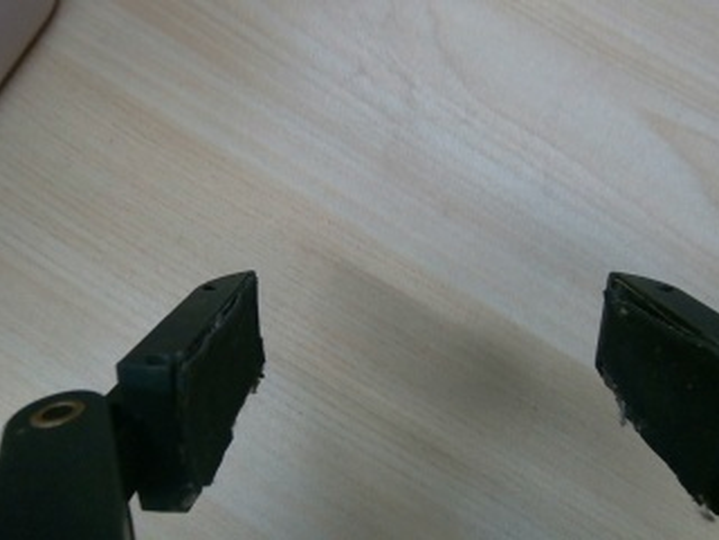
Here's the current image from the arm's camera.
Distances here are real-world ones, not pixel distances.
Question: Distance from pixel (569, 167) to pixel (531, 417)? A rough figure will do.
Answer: 7 cm

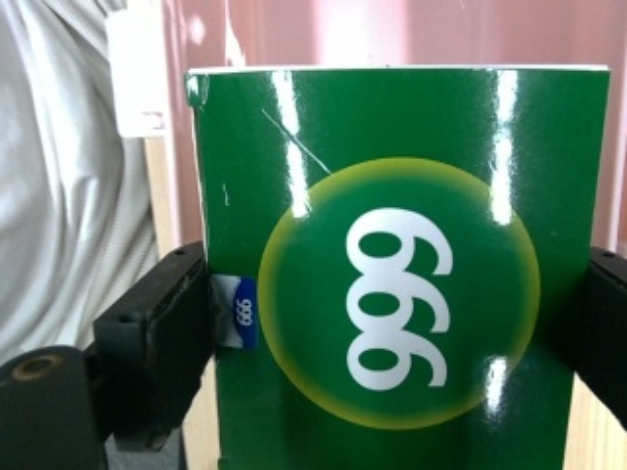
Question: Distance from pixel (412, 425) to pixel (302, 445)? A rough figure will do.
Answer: 2 cm

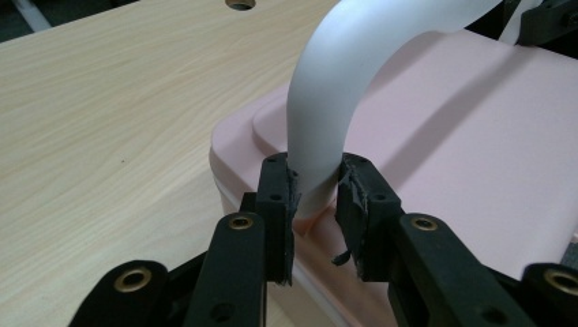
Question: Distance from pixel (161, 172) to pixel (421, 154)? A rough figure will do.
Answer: 25 cm

